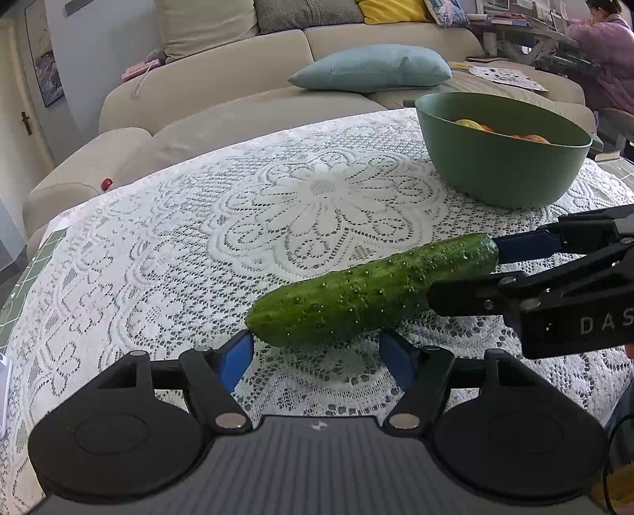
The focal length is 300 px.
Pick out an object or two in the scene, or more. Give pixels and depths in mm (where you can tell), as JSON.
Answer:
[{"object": "beige sofa", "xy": [238, 91], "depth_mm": 1023}, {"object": "blue cushion", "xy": [373, 67], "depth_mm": 653}, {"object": "white lace cloth", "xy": [277, 206]}, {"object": "green bowl", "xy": [503, 174], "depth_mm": 197}, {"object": "green cucumber", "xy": [369, 291], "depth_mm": 141}]

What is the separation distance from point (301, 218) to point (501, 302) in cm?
20.4

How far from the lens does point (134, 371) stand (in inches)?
2.98

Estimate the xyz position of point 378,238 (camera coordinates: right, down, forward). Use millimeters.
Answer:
(49, -21, 235)

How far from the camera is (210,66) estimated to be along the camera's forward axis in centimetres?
96.4

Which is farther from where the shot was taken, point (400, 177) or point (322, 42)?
point (322, 42)

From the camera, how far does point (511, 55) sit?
1100 millimetres

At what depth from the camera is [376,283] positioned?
0.14 metres

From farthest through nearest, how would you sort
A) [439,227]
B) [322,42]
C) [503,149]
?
[322,42] > [439,227] > [503,149]

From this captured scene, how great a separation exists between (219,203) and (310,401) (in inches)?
10.34

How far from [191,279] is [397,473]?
228 mm

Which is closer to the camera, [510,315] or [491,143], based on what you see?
[510,315]

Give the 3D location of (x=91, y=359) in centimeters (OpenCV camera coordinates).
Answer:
(-18.7, 7.8, 18.1)

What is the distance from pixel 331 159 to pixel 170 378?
345 mm

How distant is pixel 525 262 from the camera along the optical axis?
0.19 meters

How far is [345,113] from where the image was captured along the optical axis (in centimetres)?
57.8

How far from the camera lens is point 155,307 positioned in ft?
0.71

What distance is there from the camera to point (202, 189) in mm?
374
